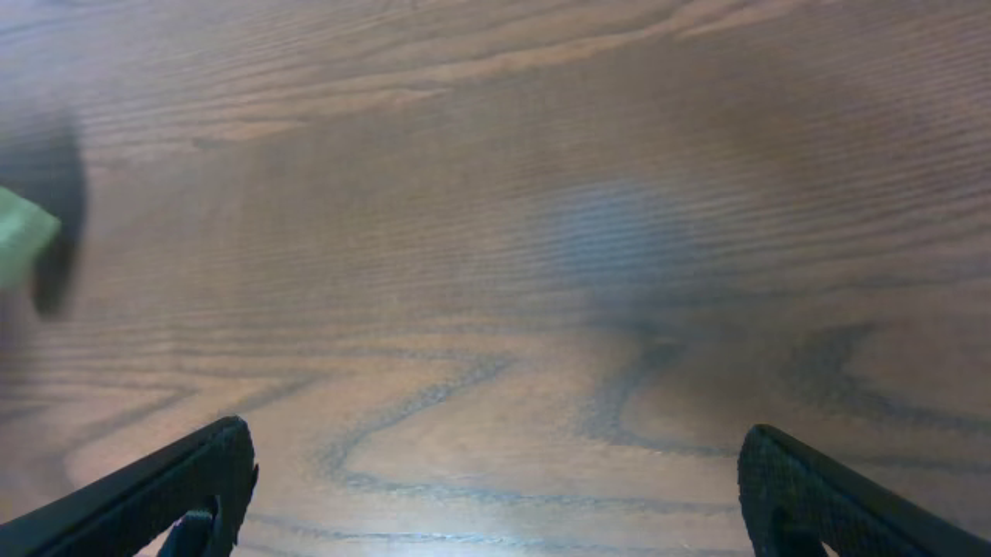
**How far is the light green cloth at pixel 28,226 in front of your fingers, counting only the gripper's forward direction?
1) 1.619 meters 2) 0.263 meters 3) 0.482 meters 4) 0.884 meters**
2)

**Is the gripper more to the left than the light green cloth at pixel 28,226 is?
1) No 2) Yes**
1)

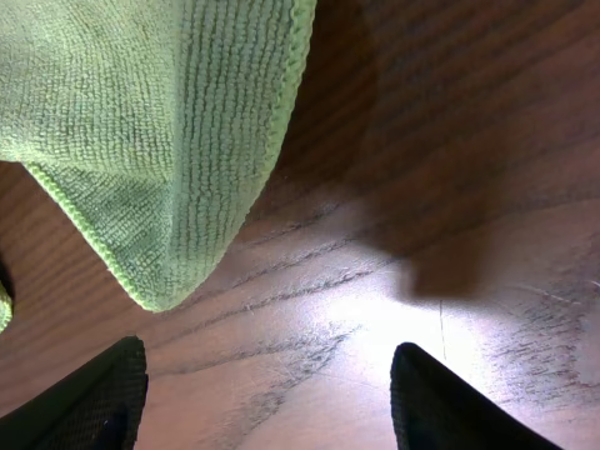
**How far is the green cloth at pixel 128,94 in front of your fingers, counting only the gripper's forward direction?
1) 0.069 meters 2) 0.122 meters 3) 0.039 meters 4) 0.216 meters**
3)

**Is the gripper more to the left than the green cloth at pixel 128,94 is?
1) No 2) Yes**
1)

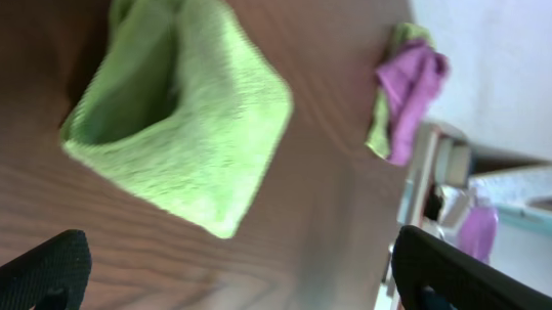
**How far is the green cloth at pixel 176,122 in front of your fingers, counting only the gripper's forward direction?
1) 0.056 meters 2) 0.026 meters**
1)

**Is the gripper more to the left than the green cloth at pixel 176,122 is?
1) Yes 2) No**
2)

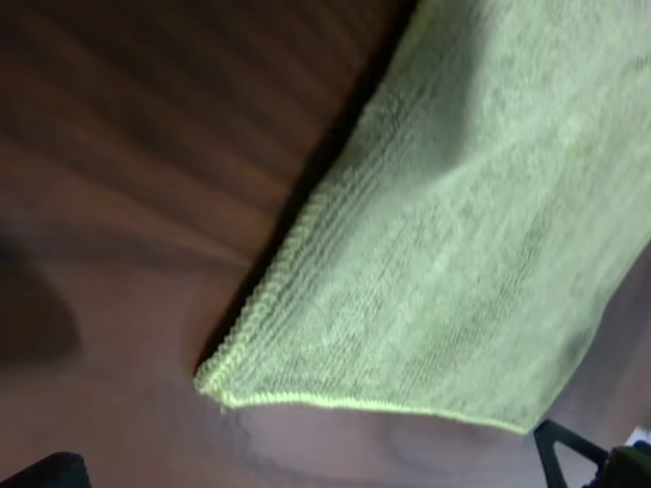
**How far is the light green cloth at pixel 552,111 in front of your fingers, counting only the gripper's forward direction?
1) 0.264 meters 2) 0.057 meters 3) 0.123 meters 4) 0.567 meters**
3)

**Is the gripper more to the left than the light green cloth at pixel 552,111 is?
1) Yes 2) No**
1)

